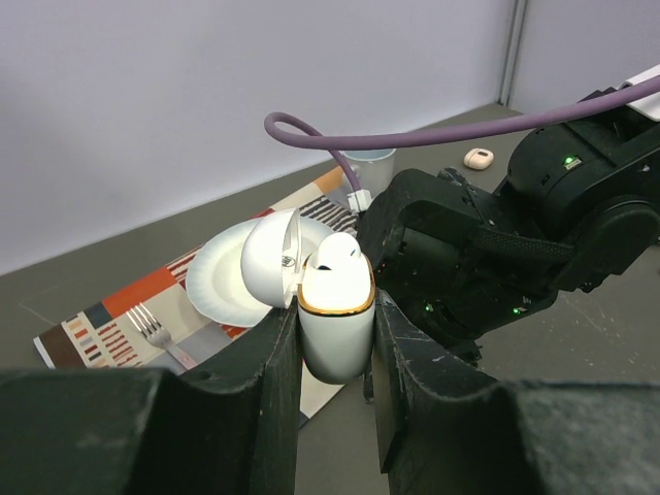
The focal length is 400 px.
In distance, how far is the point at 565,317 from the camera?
1.532 ft

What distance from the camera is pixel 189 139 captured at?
68.5cm

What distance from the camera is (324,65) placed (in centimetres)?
73.6

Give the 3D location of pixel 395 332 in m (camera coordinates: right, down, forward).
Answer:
(0.015, 0.021, 0.102)

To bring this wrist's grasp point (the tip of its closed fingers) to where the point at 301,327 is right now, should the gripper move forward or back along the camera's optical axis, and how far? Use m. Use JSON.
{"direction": "back", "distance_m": 0.034}

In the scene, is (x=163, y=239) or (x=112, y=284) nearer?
(x=112, y=284)

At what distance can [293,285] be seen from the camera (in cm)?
12.4

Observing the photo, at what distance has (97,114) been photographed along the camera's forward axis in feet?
1.960

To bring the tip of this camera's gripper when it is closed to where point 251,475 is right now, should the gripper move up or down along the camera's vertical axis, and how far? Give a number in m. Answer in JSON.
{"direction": "down", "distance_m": 0.019}

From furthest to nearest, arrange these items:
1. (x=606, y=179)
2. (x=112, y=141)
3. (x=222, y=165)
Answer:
(x=222, y=165)
(x=112, y=141)
(x=606, y=179)

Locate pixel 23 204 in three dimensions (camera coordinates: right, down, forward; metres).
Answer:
(-0.477, -0.066, 0.609)

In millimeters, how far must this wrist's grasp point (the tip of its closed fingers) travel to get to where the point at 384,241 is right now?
73

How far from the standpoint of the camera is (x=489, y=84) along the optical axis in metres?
0.970

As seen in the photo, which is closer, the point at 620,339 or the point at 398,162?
the point at 620,339

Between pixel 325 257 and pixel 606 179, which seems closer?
pixel 325 257

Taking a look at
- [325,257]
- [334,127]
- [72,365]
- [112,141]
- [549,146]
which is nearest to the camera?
[325,257]

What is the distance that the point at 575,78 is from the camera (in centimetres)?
83.6

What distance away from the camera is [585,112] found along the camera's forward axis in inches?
7.68

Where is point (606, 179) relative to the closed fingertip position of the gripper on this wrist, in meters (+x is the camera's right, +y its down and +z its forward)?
(0.124, -0.050, 0.034)

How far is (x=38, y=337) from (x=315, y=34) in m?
0.623

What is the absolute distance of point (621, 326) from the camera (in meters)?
0.450

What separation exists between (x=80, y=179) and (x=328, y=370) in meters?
0.671

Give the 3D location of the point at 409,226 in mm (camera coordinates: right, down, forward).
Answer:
(40, -12, 214)

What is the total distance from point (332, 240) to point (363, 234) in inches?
4.31

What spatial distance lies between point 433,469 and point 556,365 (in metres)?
0.435

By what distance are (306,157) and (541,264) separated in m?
0.653

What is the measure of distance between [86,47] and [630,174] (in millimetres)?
650
